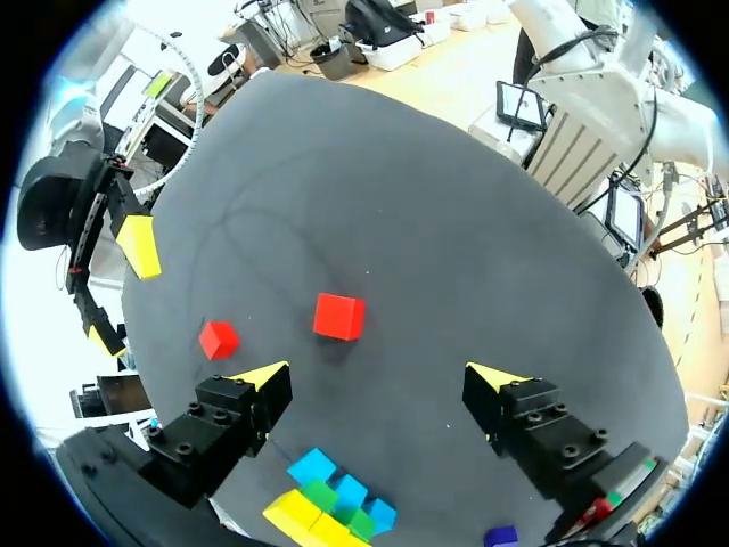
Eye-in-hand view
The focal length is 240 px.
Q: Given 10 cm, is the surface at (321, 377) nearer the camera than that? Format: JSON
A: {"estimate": false}
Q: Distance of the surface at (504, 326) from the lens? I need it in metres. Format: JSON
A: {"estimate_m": 0.172}
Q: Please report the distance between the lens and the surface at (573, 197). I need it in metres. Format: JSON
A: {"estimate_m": 0.411}
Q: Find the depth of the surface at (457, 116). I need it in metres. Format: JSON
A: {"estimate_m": 1.013}
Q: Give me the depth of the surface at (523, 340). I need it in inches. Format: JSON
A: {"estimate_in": 6.5}
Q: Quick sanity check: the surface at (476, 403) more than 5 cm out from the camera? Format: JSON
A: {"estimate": true}
